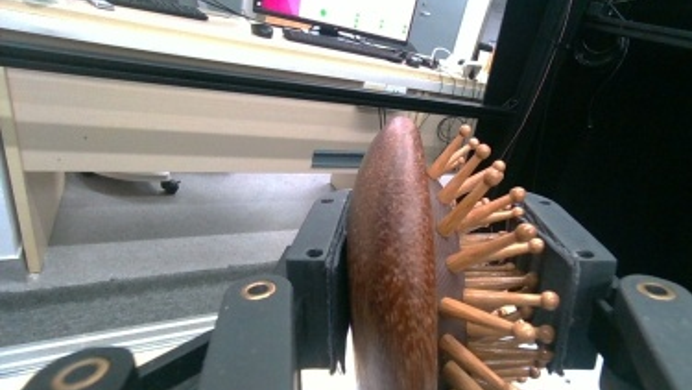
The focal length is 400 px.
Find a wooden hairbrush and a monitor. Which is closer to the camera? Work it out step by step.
Wooden hairbrush: at (419, 357), depth ≈ 6.9 cm
Monitor: at (362, 6), depth ≈ 151.4 cm
Compare the depths: 6.9 < 151.4
Closer: wooden hairbrush
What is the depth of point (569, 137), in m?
1.37
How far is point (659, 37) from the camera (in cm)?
103.9
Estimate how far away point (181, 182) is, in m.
1.74
